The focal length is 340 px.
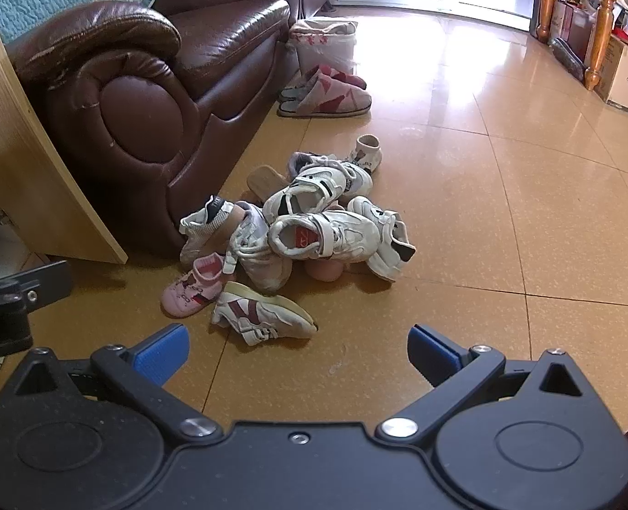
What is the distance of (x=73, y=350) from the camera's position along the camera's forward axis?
493mm

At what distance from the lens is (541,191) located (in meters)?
0.700

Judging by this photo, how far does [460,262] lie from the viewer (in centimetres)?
59.7

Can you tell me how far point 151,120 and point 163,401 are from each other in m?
0.475

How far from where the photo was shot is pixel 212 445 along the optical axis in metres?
0.051

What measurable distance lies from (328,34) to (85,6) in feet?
2.379

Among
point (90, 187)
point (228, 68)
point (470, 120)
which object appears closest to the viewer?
point (90, 187)

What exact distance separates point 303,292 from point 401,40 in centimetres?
139.0

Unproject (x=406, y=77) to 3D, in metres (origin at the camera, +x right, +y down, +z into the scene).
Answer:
(0.344, -0.639, 1.048)

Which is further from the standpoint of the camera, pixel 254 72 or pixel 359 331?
pixel 254 72

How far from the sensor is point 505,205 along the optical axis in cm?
67.7

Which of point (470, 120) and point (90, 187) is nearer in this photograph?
point (90, 187)

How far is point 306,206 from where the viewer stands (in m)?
0.564

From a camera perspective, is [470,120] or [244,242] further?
[470,120]

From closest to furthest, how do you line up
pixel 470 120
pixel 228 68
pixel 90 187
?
pixel 90 187
pixel 228 68
pixel 470 120

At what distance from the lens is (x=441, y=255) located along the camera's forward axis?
0.607 meters

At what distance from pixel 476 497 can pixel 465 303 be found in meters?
0.570

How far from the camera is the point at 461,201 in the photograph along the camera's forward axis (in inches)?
26.99

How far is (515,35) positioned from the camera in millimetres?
1509

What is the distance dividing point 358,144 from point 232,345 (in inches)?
18.48

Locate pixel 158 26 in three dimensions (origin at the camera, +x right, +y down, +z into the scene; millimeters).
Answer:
(-220, -334, 359)

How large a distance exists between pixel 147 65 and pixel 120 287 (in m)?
0.417

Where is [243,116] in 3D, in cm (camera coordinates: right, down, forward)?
(-16.7, -33.3, 73.5)
